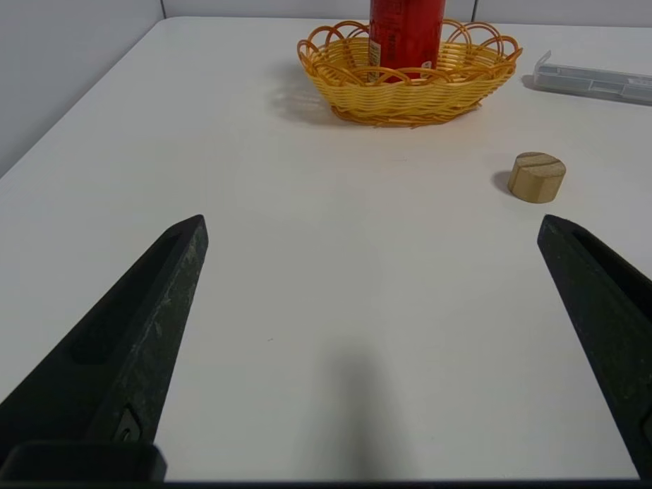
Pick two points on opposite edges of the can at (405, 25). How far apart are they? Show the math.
Actual size ≈ 5.8 cm
Edge pixels: (369, 25), (442, 25)
Apparent size = 442 − 369 = 73 px
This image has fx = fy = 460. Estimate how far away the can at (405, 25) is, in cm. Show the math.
Distance from the camera = focal length × actual size / apparent size = 460 × 5.8 / 73 = 36.5 cm
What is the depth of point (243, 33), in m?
0.546
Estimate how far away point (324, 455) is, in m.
0.178
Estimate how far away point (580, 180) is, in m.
0.318
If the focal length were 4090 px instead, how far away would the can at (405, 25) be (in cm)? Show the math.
Distance from the camera = focal length × actual size / apparent size = 4090 × 5.8 / 73 = 325.0 cm
